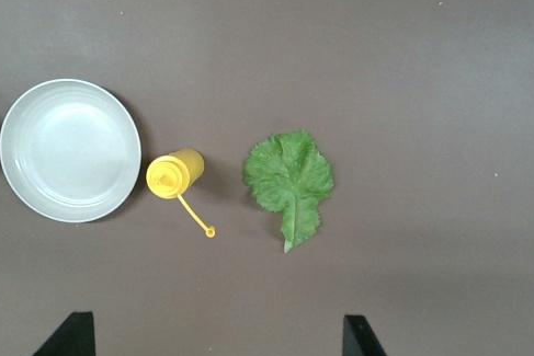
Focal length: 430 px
### Gripper shoves the green lettuce leaf sideways, camera view: which way does it go, left or right?
Options: left | right
right

### Would sliding the yellow squeeze bottle at (171, 174) leftward in the image start closing the horizontal gap to the green lettuce leaf?
Options: yes | no
no

### From which side should air be blown at the yellow squeeze bottle at (171, 174) to move it away from the photo's middle, right or left?
Options: right | left
right

